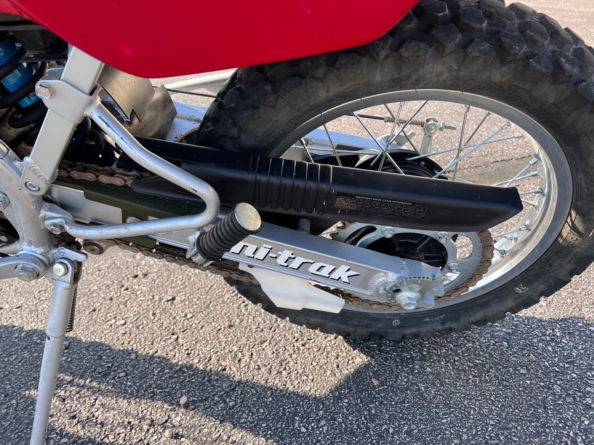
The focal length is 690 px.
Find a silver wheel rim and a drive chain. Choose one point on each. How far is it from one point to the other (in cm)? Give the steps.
Silver wheel rim: at (537, 213), depth ≈ 102.9 cm
Drive chain: at (230, 267), depth ≈ 99.5 cm
Difference in the image plane ≈ 46.4 cm
Depth difference = 102.9 - 99.5 = 3.4 cm
Distance = √(difference in the image plane² + depth difference²) = √(46.4² + 3.4²) = 46.5 cm
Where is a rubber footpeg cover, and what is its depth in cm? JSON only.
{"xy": [228, 232], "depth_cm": 78.5}
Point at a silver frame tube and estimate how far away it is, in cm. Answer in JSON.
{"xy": [155, 168], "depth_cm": 77.7}
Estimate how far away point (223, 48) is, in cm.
71.0
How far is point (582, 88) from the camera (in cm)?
84.1
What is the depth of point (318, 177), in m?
0.85
